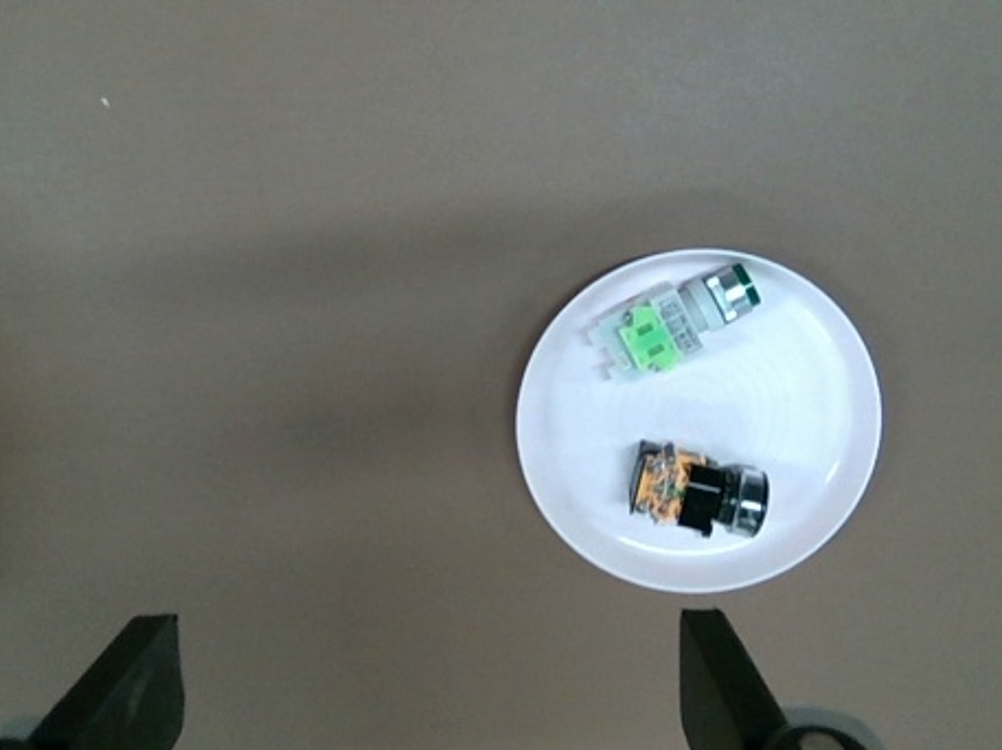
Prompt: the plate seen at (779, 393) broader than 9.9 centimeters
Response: yes

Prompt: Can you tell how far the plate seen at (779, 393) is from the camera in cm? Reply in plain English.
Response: The range from the camera to the plate seen at (779, 393) is 44.3 centimeters.

